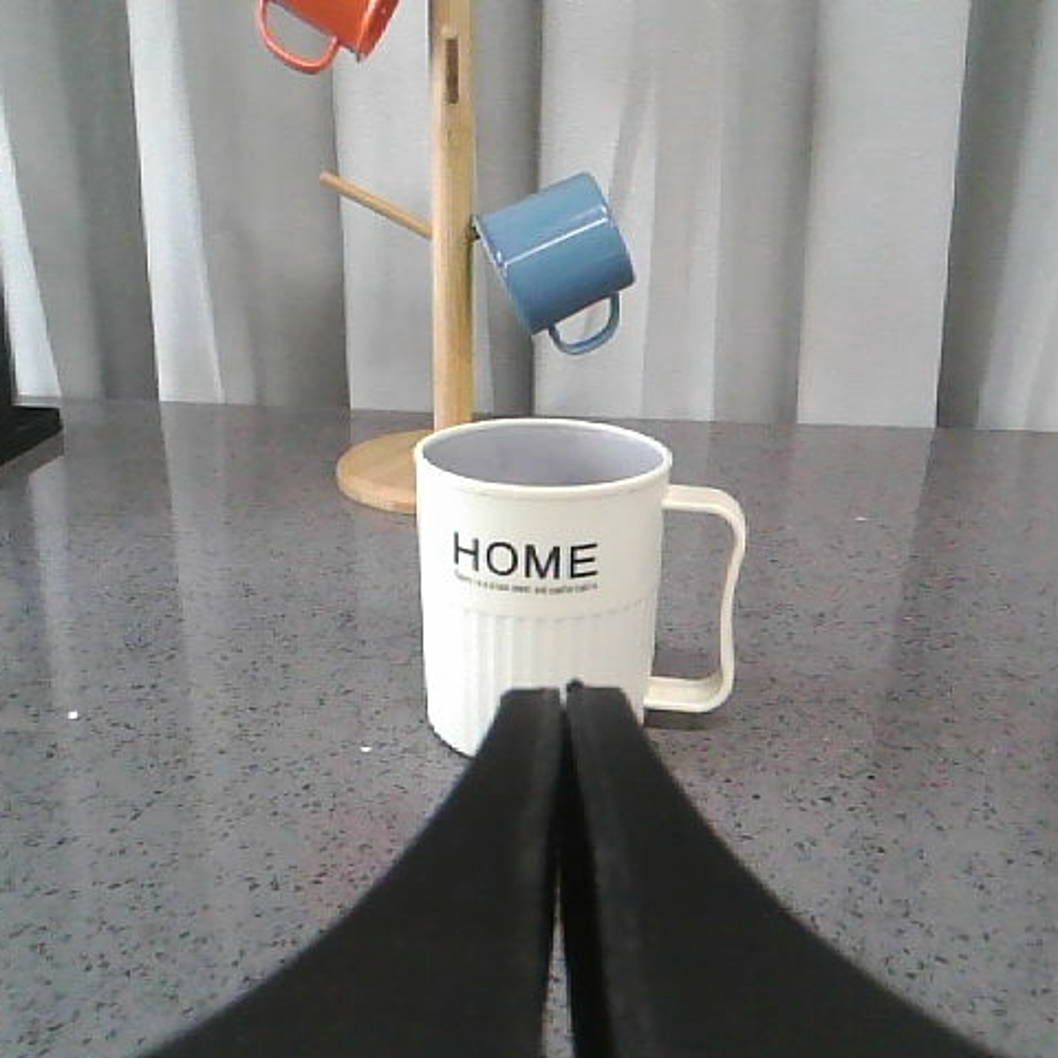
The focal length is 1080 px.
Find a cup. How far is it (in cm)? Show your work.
Pixel: (554, 243)
Opposite edges: (509, 294), (623, 241)
Size in the image = sqrt((623 - 509)**2 + (294 - 241)**2) = 126 px
Physical size ~ 6.8 cm
Distance = focal length * physical size / size in the image = 1080 * 6.8 / 126 = 58.3 cm
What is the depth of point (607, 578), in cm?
32.8
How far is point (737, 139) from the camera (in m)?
0.707
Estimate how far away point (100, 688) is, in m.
0.393
